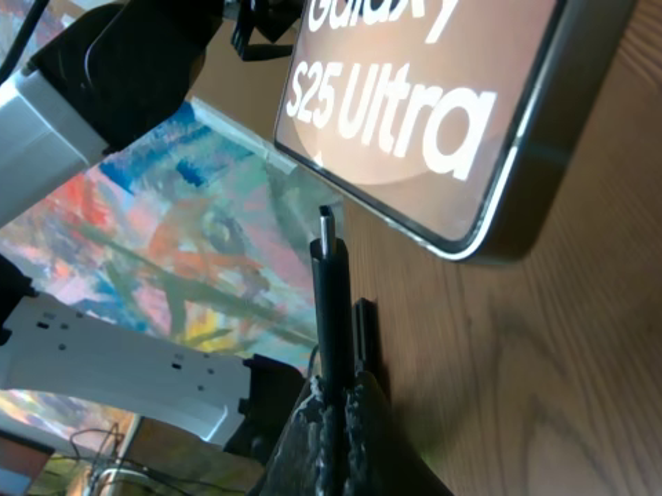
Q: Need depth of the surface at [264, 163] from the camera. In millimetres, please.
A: approx. 899 millimeters
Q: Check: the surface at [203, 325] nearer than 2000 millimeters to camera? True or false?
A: true
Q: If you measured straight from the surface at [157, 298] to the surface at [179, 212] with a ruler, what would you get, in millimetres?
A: approx. 303 millimeters
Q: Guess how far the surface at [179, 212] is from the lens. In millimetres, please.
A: approx. 985 millimeters
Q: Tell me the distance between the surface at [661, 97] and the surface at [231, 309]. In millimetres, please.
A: approx. 1017 millimeters
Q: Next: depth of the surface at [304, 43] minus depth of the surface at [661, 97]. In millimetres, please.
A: approx. -284 millimeters
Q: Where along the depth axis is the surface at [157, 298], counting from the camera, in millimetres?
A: approx. 1168 millimeters
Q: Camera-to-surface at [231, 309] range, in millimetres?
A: approx. 1187 millimeters
